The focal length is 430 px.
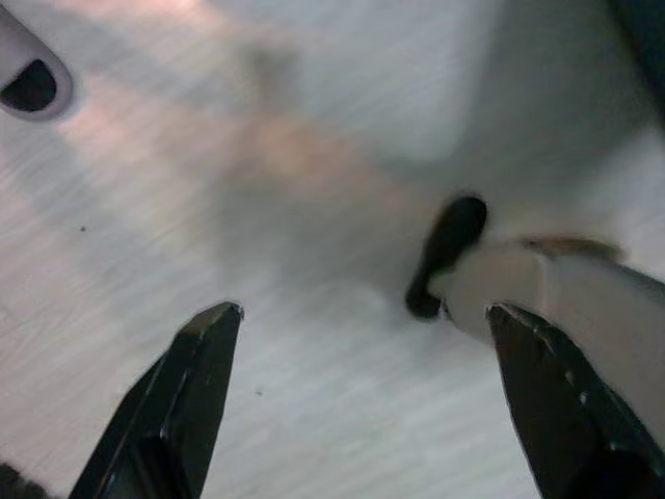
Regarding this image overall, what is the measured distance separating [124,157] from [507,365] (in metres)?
0.558

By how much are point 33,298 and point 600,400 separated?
0.689 meters

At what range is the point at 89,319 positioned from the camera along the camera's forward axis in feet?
1.924

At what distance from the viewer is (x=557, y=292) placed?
210mm

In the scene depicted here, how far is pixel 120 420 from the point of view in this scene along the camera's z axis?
6.8 centimetres

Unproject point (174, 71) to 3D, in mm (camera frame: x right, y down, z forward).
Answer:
(-201, -219, 523)

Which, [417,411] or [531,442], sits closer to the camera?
[531,442]

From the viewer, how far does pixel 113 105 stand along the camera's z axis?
530mm

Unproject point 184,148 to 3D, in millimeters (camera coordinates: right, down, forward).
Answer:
(-194, -128, 540)

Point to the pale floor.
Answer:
(311, 209)

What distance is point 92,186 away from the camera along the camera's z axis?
54.8cm

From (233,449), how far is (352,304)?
29.4cm

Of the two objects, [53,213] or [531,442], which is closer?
[531,442]

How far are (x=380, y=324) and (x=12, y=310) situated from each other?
0.513m

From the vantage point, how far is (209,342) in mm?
86

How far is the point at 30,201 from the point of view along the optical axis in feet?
1.807

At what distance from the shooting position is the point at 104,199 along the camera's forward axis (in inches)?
21.70

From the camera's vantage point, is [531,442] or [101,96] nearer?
[531,442]
